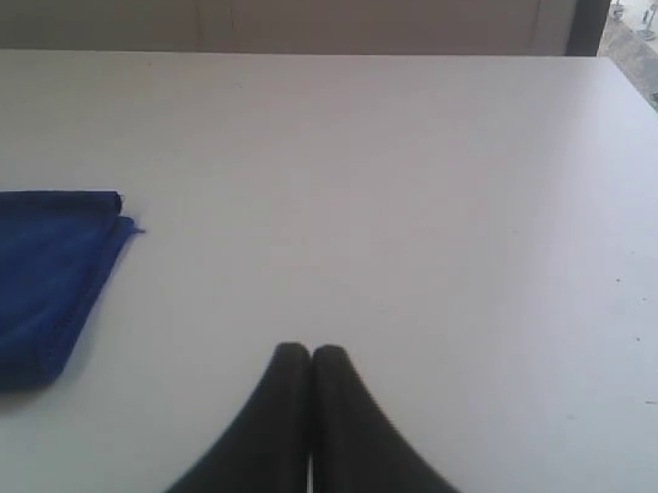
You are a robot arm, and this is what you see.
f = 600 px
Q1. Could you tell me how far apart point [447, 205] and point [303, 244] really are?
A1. 112 millimeters

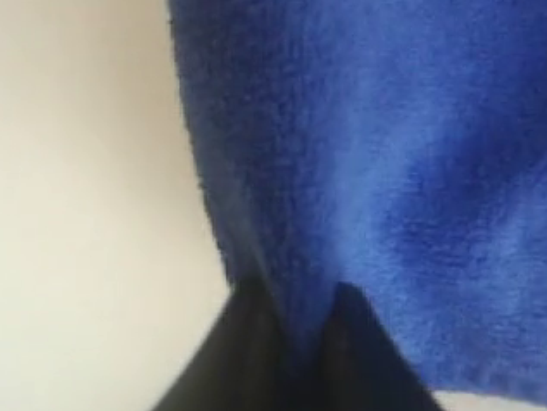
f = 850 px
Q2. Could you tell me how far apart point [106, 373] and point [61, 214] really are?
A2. 33 millimeters

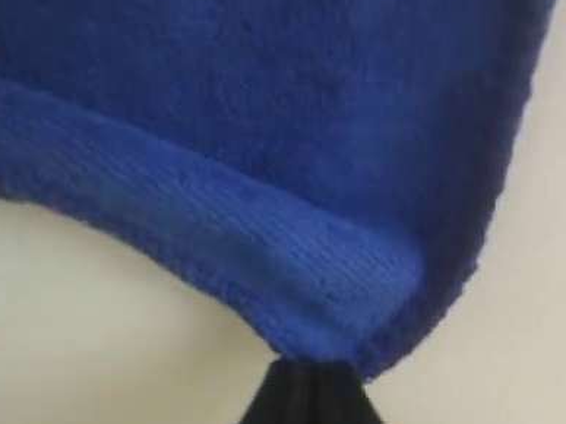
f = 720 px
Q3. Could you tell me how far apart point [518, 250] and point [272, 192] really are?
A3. 46 millimeters

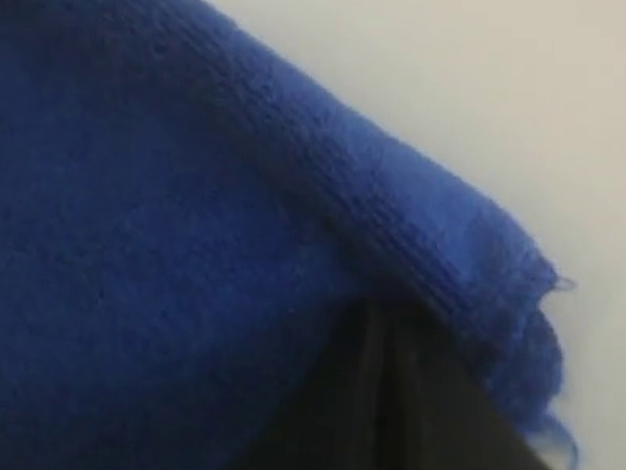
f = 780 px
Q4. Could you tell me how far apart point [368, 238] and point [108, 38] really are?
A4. 49 millimeters

